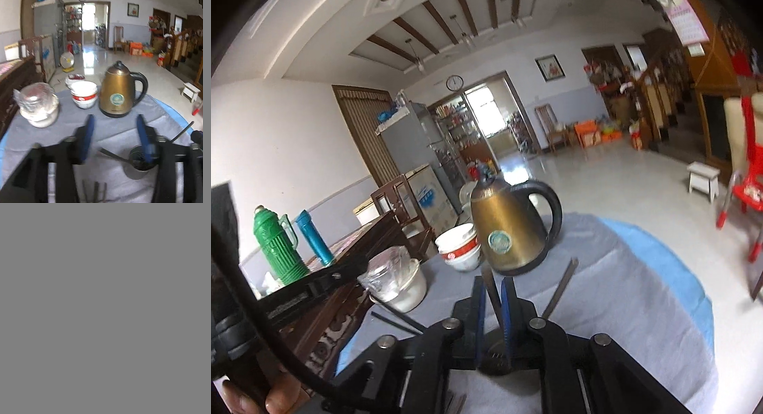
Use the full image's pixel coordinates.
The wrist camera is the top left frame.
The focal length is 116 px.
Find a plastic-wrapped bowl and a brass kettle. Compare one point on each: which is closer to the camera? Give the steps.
Plastic-wrapped bowl: at (38, 107), depth ≈ 35.4 cm
Brass kettle: at (119, 90), depth ≈ 45.2 cm
Depths: 35.4 < 45.2
Closer: plastic-wrapped bowl
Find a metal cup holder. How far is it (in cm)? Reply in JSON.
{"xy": [138, 165], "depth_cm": 23.4}
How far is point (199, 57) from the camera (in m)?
2.489
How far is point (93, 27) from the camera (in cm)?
417.8
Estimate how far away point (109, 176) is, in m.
0.273
